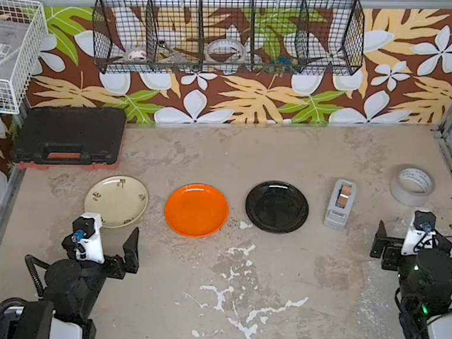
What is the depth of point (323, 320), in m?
0.89
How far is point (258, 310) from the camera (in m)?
0.90
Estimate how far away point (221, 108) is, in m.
1.23
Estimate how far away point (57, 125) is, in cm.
120.0
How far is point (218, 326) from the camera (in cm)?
88.1
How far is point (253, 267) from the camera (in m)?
0.96
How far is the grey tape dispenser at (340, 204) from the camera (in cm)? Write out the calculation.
Physical span ≈ 12.8 cm
Opposite edges: (332, 229), (349, 179)
Apparent span = √((349 − 332)² + (229 − 179)²) = 53 px
Focal length ≈ 440 px
Depth = focal length × physical span / apparent span = 440 × 12.8 / 53 = 106.3 cm
